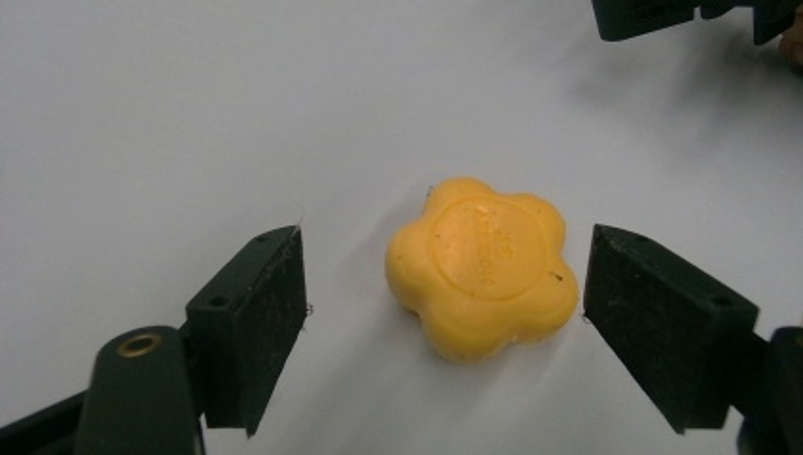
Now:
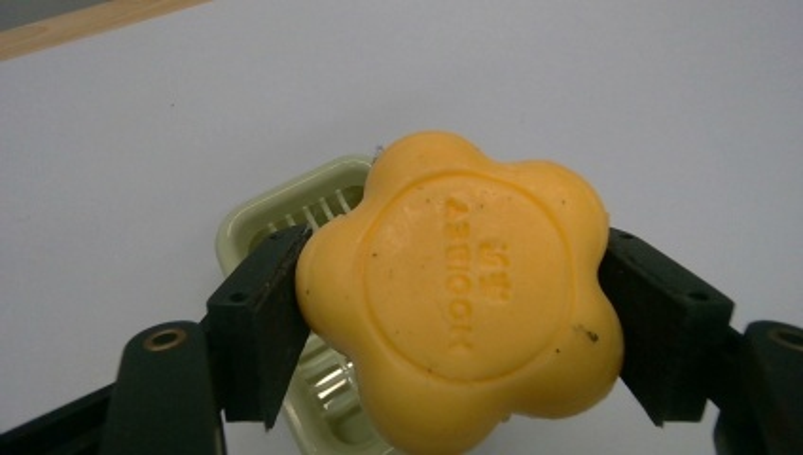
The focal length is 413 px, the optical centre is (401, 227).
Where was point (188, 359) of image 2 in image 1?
on the gripper
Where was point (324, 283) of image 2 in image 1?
moved
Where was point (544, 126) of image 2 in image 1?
[33, 179]
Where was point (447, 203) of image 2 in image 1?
moved
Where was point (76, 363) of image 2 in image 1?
out of view
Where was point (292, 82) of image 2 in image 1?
out of view
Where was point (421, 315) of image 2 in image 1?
moved
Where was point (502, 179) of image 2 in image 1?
moved
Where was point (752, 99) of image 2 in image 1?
[300, 74]
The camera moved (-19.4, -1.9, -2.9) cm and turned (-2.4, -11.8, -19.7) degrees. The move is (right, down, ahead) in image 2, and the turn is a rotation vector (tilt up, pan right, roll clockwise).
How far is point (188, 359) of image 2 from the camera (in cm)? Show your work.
In image 1: it moves with the camera, so can't triangulate
Depth ~ 6.1 cm
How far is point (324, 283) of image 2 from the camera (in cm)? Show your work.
In image 1: it moved, so can't triangulate
Depth ~ 6.7 cm
